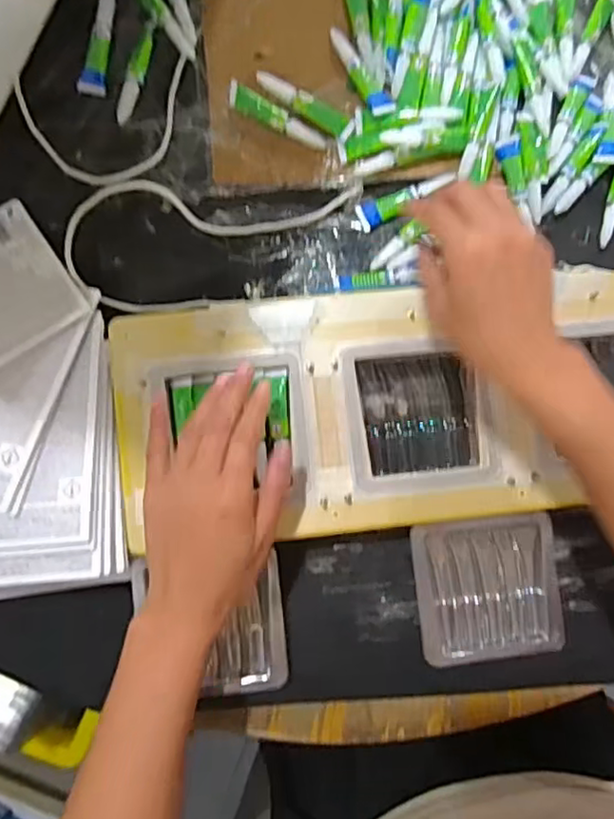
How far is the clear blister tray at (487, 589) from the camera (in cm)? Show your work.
Edges: (479, 519), (495, 660)
Physical span ≈ 10.5 cm
Span in pixels = √((495 - 479)² + (660 - 519)²) = 142 px
Focal length ≈ 630 px
Distance from the camera = focal length · physical span / span in pixels = 630 · 10.5 / 142 = 46.6 cm
